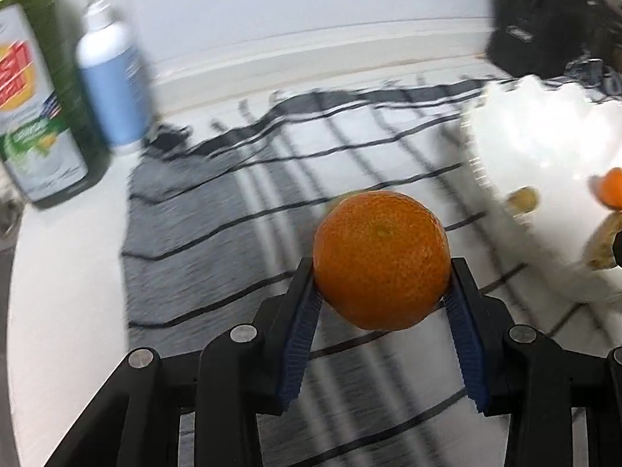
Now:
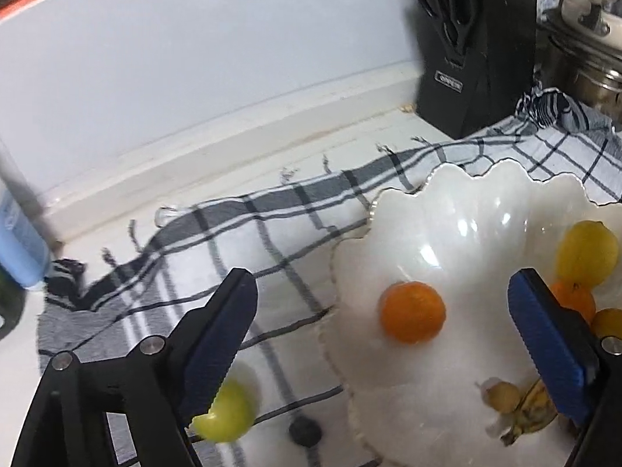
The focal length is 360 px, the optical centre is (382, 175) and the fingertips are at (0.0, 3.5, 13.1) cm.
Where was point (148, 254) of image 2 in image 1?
[270, 118]
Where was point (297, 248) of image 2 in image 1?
[408, 128]
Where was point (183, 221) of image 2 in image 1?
[303, 98]
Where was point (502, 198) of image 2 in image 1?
[572, 111]
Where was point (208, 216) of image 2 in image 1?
[326, 99]
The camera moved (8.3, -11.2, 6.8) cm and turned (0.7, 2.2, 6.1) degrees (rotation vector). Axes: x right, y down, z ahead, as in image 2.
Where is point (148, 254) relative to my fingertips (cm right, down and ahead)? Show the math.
In image 1: (270, 118)
Lens distortion: too large to triangulate
Estimated depth ~ 27.5 cm
Right of the camera ~ -21.5 cm
Down from the camera ~ 7.2 cm
From the fingertips = (right, down, depth) - fingertips = (-21.5, 7.2, 27.5) - (0.0, 3.5, 13.1) = (-21.5, 3.7, 14.4) cm
Between the fingers? no
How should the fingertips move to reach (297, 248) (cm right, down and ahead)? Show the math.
In image 1: (408, 128)
Lens distortion: small
With the camera's turn undone = (408, 128) rotated by (-0.7, -2.2, -6.1) degrees = (389, 131)
Parallax in y = 131 - 248 = -117 px
Pixels from centre = 131 - 175 = -44 px
Depth = (focal length * move down - pixels from centre * move ahead) / parallax = (360 * (-11.2) - (-44) * 6.8) / (-117) = (-4032 - (-299.2)) / (-117) = -3732.8 / (-117) = 31.9 cm
Right of the camera ~ -7.8 cm
Down from the camera ~ 6.7 cm
From the fingertips = (right, down, depth) - fingertips = (-7.8, 6.7, 31.9) - (0.0, 3.5, 13.1) = (-7.8, 3.2, 18.8) cm
Between the fingers? no
